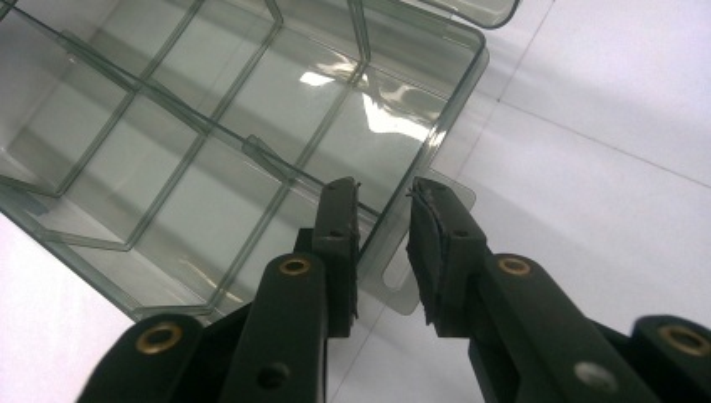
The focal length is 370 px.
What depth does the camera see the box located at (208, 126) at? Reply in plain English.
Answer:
It's 6.5 in away.
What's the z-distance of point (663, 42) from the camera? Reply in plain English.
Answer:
5.6 in.
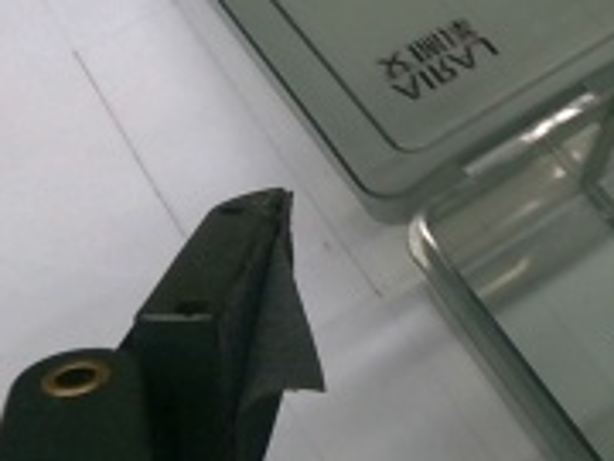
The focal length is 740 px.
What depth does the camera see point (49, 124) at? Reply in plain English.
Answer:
It's 7.9 in away.
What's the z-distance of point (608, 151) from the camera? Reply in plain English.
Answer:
6.2 in.
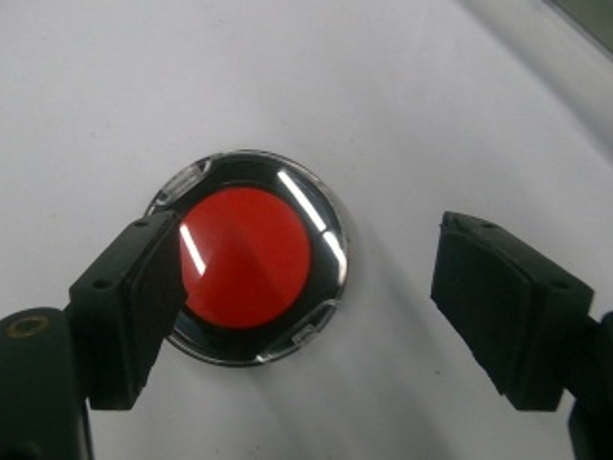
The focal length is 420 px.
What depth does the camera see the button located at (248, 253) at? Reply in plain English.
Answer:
It's 4.6 in away.
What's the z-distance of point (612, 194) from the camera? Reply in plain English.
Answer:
4.9 in.
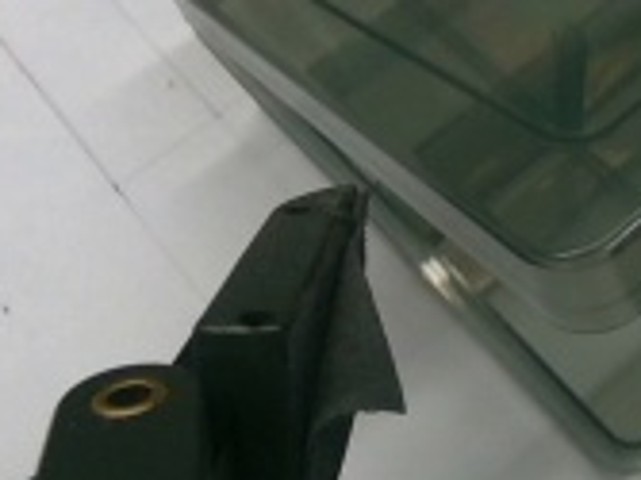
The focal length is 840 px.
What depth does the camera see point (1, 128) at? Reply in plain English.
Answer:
It's 9.1 in away.
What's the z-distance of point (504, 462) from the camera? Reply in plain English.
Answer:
6.4 in.
